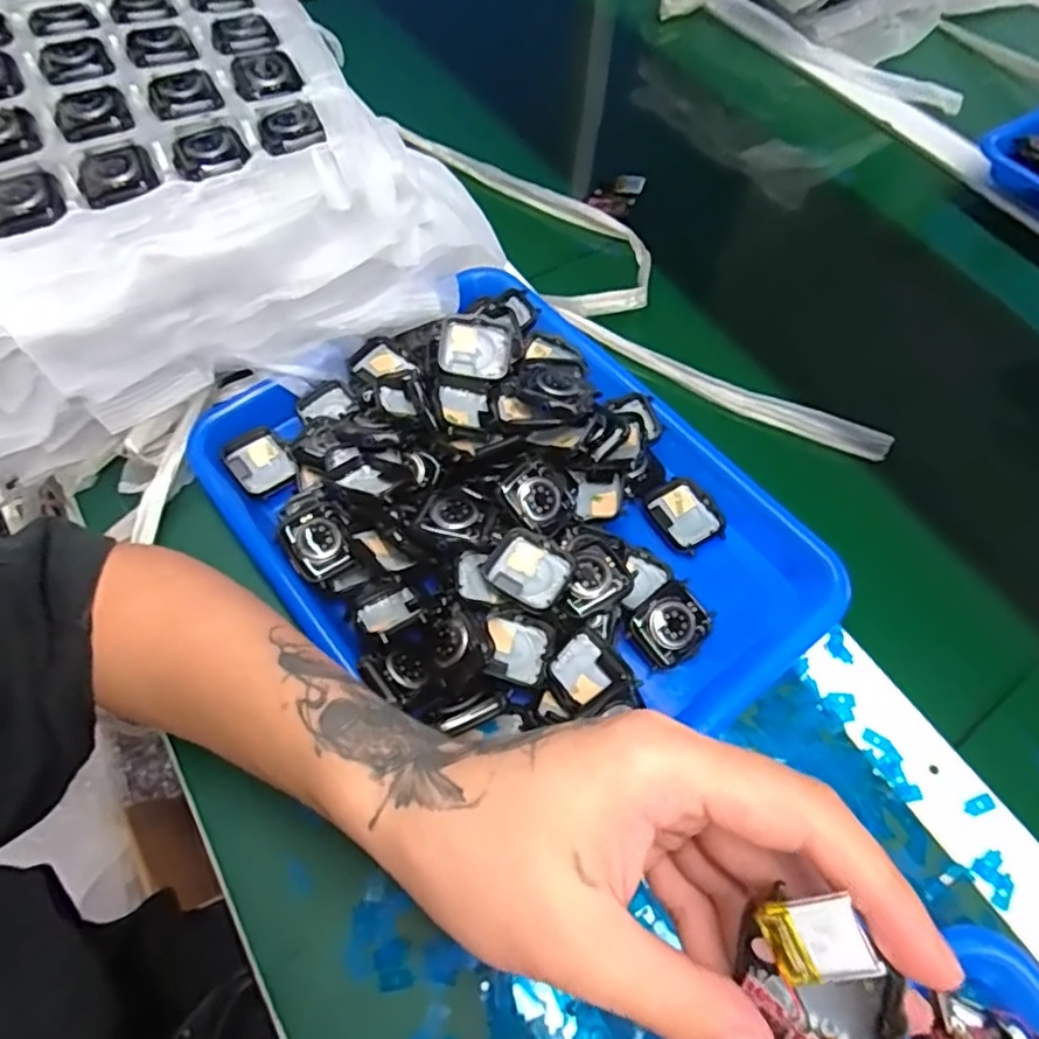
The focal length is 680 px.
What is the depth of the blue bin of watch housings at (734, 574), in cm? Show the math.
Edges: (190, 444), (851, 591)
Real size ≈ 38.3 cm
Size in pixels = √((851 − 190)² + (591 − 444)²) = 677 px
Distance = focal length × real size ÷ size in pixels = 680 × 38.3 ÷ 677 = 38.5 cm
